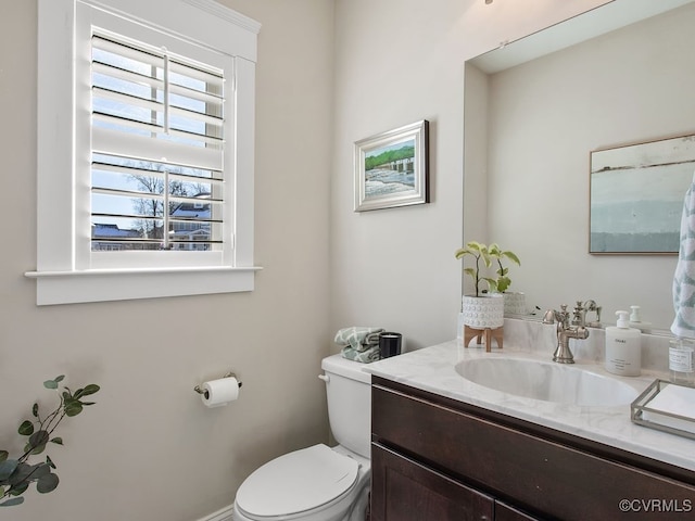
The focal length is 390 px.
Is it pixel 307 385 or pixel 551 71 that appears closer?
pixel 551 71

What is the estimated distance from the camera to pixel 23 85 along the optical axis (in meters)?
1.18

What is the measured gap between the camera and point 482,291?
4.75ft

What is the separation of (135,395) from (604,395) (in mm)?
1474

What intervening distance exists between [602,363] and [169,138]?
1.64 metres

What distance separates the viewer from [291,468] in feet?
4.68

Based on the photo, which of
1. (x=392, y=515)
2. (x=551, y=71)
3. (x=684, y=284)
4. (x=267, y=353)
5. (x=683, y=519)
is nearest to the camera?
(x=683, y=519)

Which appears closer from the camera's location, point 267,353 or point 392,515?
point 392,515

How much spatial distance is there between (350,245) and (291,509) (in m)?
1.10

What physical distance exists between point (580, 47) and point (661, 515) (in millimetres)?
1238

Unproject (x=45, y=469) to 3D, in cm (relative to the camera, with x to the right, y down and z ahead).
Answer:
(-83, 57, 106)

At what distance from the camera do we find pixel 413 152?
157 cm

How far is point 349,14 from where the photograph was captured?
6.23 feet

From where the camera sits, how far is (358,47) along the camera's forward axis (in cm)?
184

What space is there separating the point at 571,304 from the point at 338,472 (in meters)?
0.98

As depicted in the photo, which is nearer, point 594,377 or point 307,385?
point 594,377

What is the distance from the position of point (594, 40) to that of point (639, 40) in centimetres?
12

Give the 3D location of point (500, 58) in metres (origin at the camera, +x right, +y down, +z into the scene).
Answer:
(0.53, -0.71, 1.36)

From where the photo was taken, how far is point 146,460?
141 centimetres

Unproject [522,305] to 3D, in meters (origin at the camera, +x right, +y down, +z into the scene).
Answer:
(0.60, 0.16, 1.34)

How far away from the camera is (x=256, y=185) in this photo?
5.56 feet

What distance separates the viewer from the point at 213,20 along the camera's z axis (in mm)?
1540

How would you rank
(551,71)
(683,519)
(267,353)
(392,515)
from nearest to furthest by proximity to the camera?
(683,519), (392,515), (551,71), (267,353)
